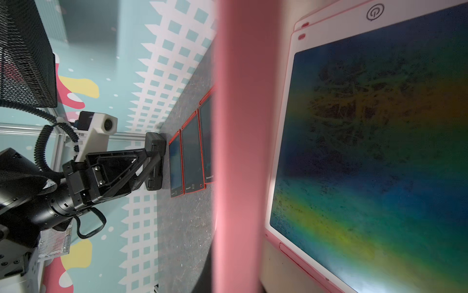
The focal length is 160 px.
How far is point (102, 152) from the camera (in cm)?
26.7
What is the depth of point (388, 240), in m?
0.143
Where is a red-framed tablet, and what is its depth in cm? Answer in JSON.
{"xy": [192, 155], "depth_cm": 50.6}
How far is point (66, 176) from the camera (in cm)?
24.6
